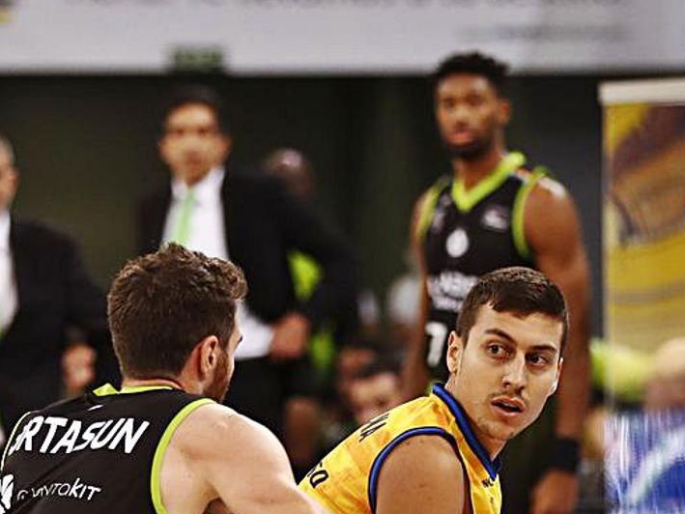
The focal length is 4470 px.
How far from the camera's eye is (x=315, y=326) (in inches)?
635

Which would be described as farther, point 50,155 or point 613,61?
point 50,155

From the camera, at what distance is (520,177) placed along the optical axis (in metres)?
13.9

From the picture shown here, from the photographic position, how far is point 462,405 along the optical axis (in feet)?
28.2

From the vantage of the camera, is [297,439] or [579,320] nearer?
[579,320]

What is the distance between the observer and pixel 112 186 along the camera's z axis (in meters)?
23.7

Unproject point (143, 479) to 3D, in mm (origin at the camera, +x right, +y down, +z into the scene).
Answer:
(-357, 400, 8029)

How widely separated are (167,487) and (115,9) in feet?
36.9

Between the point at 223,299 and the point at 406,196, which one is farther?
the point at 406,196

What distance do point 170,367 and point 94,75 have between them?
15632 millimetres

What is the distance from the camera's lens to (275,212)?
16.0 metres

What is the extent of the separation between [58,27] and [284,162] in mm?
1571

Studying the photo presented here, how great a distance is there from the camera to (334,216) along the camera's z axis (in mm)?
24547

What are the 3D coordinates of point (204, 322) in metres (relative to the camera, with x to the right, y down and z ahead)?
(-0.26, 0.12, 8.35)

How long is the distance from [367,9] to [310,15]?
26 cm

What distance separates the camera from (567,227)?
13599mm

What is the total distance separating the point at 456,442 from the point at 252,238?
750 centimetres

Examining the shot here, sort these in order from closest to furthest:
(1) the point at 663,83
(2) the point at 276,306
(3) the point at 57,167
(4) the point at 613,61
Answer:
(1) the point at 663,83
(2) the point at 276,306
(4) the point at 613,61
(3) the point at 57,167

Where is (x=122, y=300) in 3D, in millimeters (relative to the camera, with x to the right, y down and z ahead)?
(-417, 83, 8466)

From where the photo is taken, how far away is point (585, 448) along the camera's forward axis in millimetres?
16101

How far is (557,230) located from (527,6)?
18.1ft

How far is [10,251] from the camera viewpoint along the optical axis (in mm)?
15164

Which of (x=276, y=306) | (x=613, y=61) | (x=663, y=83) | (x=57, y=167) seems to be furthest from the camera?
(x=57, y=167)
